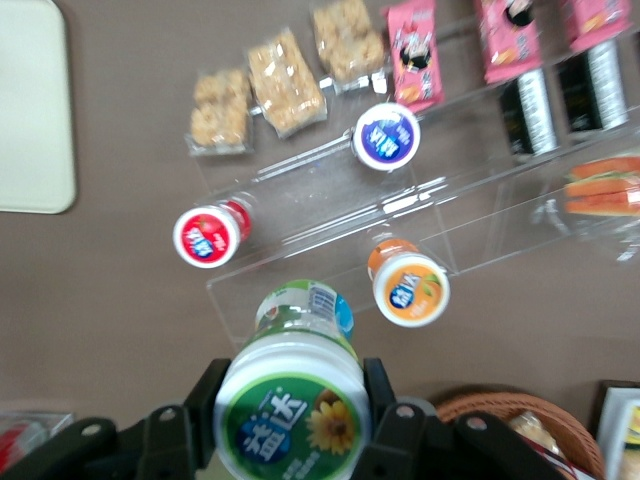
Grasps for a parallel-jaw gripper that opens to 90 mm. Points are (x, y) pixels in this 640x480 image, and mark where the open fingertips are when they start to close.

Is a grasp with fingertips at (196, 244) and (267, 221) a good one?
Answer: No

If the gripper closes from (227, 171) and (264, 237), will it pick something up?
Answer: No

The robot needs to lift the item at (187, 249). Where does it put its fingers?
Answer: [[194, 197], [235, 266]]

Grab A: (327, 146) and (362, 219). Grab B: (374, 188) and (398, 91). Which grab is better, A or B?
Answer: B

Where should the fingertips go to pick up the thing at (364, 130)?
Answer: [[364, 101], [401, 176]]

